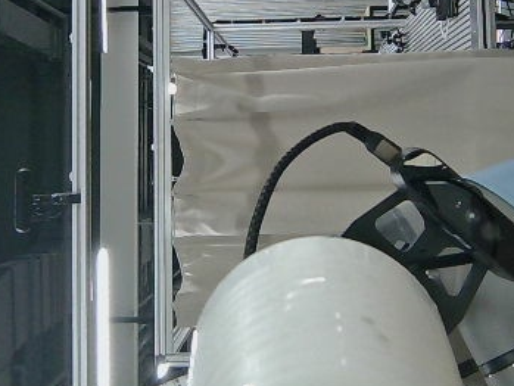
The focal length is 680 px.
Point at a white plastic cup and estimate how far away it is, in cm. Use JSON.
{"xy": [324, 357], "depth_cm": 18.0}
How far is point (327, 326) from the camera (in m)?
0.193
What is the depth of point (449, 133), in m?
1.932
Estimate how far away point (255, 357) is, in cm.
18.7
